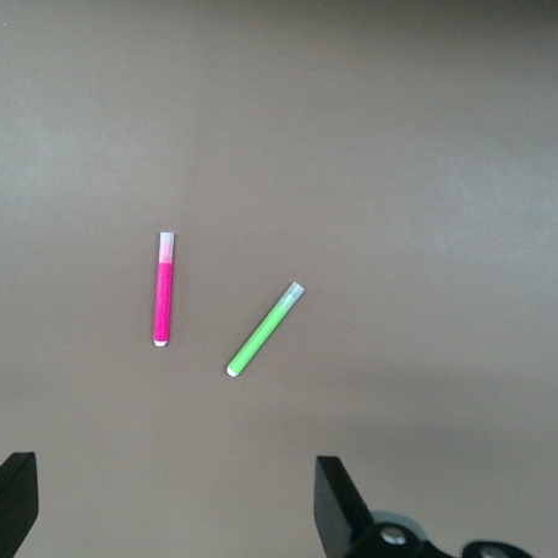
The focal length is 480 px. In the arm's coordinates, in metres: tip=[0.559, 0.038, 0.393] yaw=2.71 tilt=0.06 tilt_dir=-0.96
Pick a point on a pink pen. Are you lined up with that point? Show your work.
Pink pen: at (162, 327)
Where the gripper would land: (216, 316)
Offset right in the picture ≈ -0.063 m
Offset up in the picture ≈ -0.011 m
Picture right, in the arm's axes = (cos(yaw), sin(yaw)) = (cos(2.71), sin(2.71)) = (-0.908, 0.418)
Picture up, in the arm's axes = (-sin(yaw), cos(yaw)) = (-0.418, -0.908)
Move = offset right × picture right + offset up × picture up = -0.063 × (-0.908, 0.418) + (-0.011) × (-0.418, -0.908) = (0.062, -0.016) m
Target = tip + move = (0.559, 0.038) + (0.062, -0.016) = (0.621, 0.022) m
Distance to move = √(0.062² + (-0.016)²) = 0.064 m
Lined up (within 0.02 m)? 0.064 ≥ 0.02, so no
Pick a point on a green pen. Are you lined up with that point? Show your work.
Green pen: at (291, 294)
Where the gripper would land: (216, 316)
Offset right in the picture ≈ 0.087 m
Offset up in the picture ≈ 0.026 m
Picture right, in the arm's axes = (cos(yaw), sin(yaw)) = (cos(2.71), sin(2.71)) = (-0.908, 0.418)
Picture up, in the arm's axes = (-sin(yaw), cos(yaw)) = (-0.418, -0.908)
Move = offset right × picture right + offset up × picture up = 0.087 × (-0.908, 0.418) + 0.026 × (-0.418, -0.908) = (-0.090, 0.013) m
Target = tip + move = (0.559, 0.038) + (-0.090, 0.013) = (0.469, 0.051) m
Distance to move = √((-0.090)² + 0.013²) = 0.091 m
Lined up (within 0.02 m)? 0.091 ≥ 0.02, so no
